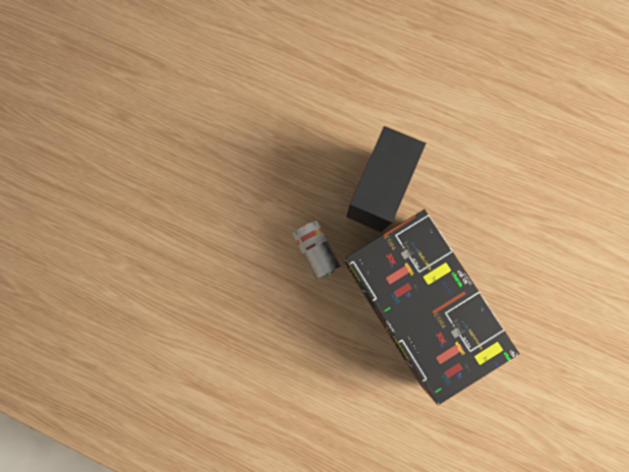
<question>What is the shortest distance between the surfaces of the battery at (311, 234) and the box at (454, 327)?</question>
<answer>Roughly 0.6 cm</answer>
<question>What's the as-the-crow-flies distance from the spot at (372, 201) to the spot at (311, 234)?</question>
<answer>Roughly 8.9 cm</answer>
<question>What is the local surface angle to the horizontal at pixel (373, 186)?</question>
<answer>Roughly 0 degrees</answer>
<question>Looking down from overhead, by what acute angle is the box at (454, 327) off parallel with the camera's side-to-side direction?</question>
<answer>Roughly 59 degrees</answer>
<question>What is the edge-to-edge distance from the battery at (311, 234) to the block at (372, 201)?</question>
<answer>Roughly 3.4 cm</answer>
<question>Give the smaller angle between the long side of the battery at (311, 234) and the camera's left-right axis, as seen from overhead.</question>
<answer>Roughly 62 degrees</answer>
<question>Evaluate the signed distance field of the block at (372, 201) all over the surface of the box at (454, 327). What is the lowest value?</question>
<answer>Roughly 0.5 cm</answer>
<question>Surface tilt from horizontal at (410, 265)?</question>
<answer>Roughly 0 degrees</answer>
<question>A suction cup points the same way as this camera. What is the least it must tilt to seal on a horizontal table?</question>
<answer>Roughly 7 degrees</answer>
